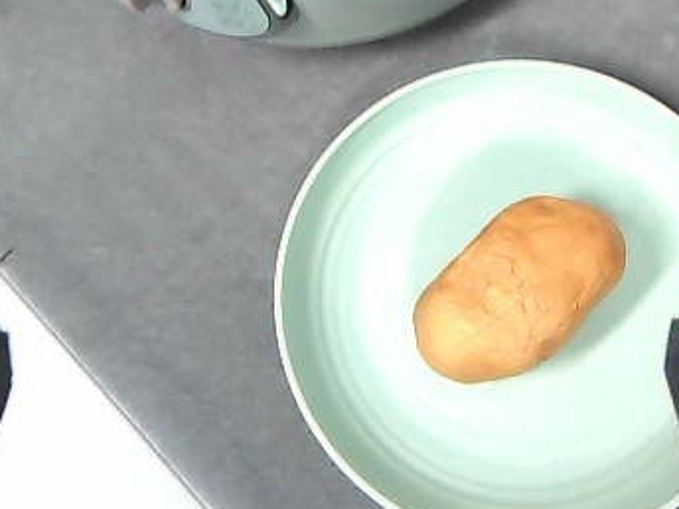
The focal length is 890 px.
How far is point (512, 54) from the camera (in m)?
0.427
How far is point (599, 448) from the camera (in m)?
0.358
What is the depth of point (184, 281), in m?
0.429
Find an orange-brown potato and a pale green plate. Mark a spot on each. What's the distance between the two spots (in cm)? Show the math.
Orange-brown potato: pixel (508, 302), depth: about 33.3 cm
Pale green plate: pixel (561, 456), depth: about 36.0 cm
Gap in the image plane: about 7.2 cm
Depth gap = 36.0 - 33.3 = 2.7 cm
Distance = sqrt(gap in the image plane^2 + depth gap^2) = sqrt(7.2^2 + 2.7^2) = 7.7 cm
